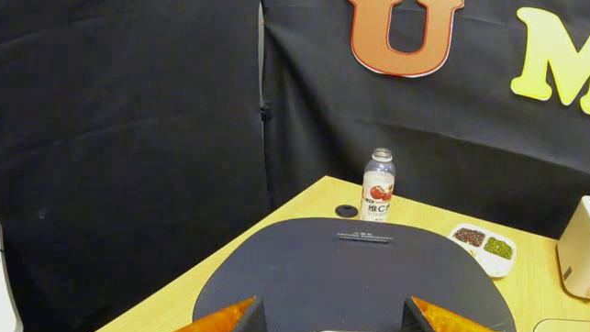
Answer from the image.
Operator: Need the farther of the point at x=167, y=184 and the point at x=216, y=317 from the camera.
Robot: The point at x=167, y=184, it's more distant.
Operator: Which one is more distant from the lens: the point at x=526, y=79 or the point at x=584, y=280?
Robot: Farther: the point at x=526, y=79
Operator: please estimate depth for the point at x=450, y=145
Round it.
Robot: The depth is 0.66 meters.
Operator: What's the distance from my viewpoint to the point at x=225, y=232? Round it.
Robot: Roughly 0.93 meters from the viewpoint.
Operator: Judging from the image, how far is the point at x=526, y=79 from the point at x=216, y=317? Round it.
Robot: Close to 0.77 meters.
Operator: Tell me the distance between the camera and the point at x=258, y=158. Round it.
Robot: It's about 0.93 meters away.
